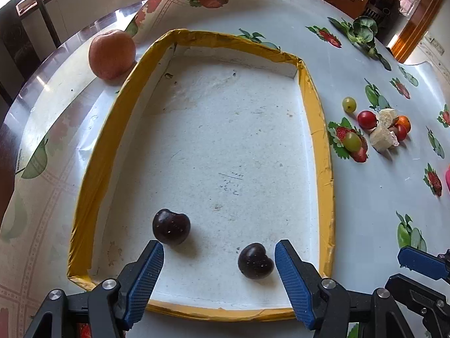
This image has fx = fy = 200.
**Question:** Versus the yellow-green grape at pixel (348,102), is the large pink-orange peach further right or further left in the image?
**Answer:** Left.

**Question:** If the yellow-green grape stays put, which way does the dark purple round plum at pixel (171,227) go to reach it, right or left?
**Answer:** Right.

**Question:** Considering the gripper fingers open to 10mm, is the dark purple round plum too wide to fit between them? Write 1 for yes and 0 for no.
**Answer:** 1

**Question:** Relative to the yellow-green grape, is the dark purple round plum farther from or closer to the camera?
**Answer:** Closer.

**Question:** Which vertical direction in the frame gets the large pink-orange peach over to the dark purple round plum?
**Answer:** Down.

